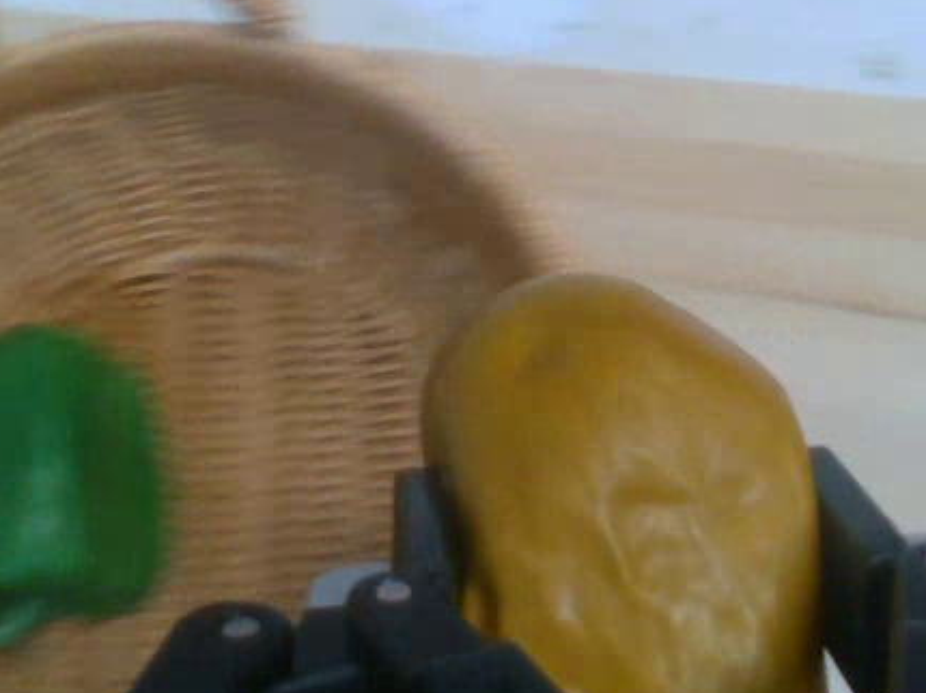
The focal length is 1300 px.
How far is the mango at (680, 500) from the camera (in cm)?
16.0
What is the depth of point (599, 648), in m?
0.145
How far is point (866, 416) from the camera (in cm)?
36.5
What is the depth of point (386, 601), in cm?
13.1
